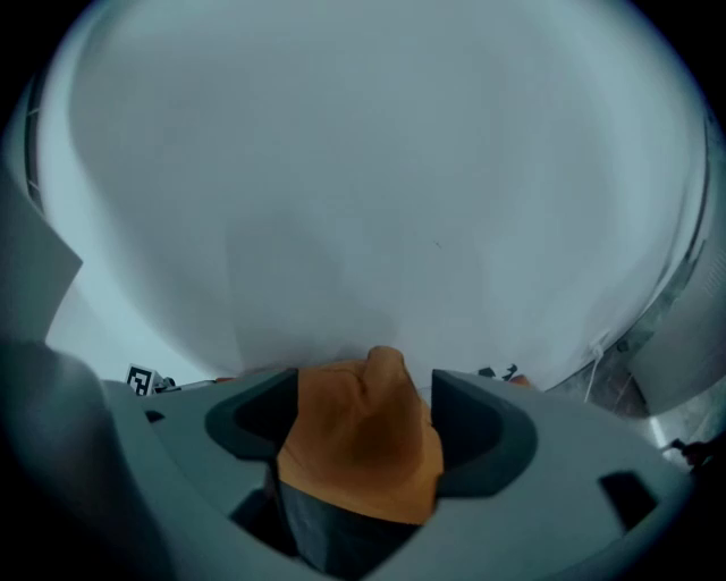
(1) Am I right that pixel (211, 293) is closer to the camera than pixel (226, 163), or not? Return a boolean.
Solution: False
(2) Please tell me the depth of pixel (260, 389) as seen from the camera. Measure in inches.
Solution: 2.3 inches
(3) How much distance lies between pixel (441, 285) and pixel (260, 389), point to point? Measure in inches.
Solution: 5.8 inches
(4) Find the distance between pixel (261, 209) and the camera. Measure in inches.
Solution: 4.8 inches
